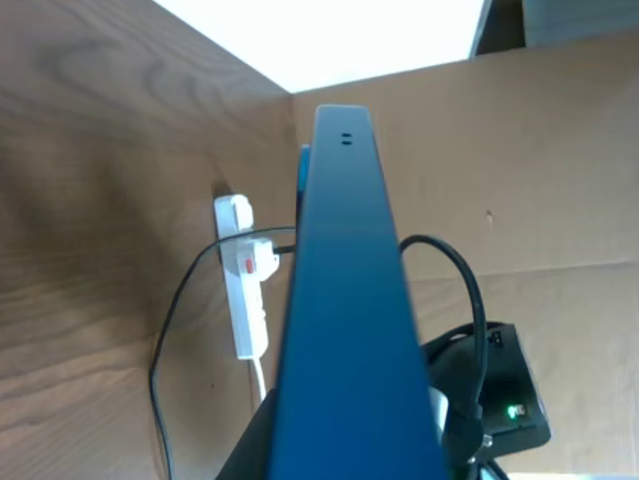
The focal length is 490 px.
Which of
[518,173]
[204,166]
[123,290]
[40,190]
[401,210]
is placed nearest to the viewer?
[40,190]

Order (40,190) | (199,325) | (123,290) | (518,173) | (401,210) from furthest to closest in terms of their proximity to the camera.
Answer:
1. (401,210)
2. (518,173)
3. (199,325)
4. (123,290)
5. (40,190)

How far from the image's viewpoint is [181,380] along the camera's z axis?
0.48 meters

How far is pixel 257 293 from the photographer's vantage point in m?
0.64

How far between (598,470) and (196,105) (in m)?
0.96

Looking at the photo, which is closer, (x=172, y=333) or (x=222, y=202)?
(x=172, y=333)

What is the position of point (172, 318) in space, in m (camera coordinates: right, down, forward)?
(-0.144, 0.076, 0.482)

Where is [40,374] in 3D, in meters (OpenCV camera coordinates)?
(-0.181, 0.087, 0.320)

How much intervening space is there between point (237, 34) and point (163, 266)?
0.35 m

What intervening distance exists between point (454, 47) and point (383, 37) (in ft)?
0.56

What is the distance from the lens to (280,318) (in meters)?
0.79

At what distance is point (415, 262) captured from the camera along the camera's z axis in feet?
3.18

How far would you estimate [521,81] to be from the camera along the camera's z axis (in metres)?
0.88

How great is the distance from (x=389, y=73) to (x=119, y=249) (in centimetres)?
69.7

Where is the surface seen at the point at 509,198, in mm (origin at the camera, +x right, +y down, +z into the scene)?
(351, -78, 909)

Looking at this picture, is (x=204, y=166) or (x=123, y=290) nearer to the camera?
(x=123, y=290)

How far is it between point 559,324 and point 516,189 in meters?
0.27

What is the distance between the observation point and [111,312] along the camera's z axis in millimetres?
395

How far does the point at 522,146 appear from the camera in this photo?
2.928ft

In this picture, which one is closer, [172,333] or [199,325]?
[172,333]

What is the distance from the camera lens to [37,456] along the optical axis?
12.20 inches

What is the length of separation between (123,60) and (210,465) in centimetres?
46.3

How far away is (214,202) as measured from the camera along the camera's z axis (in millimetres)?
605
